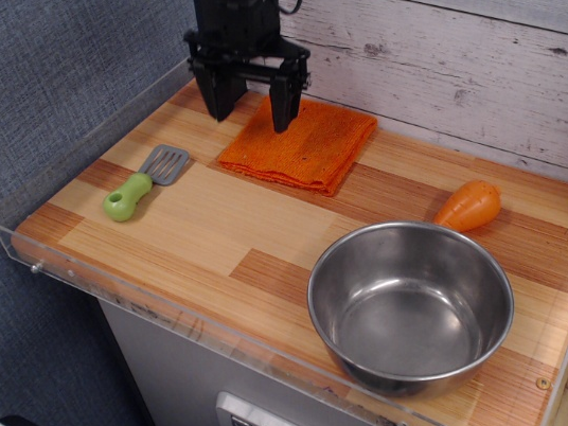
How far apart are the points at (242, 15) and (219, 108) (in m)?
0.092
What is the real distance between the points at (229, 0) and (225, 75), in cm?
7.4
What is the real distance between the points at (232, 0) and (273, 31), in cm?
5.6
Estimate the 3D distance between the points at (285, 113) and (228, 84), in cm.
6.6
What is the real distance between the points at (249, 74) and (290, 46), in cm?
4.0
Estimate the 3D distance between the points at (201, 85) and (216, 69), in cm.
1.7
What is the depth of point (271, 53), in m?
0.466
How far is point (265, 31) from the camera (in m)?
0.475
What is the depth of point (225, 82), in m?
0.517
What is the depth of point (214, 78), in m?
0.501
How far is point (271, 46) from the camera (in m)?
0.475
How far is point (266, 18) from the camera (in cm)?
47.1
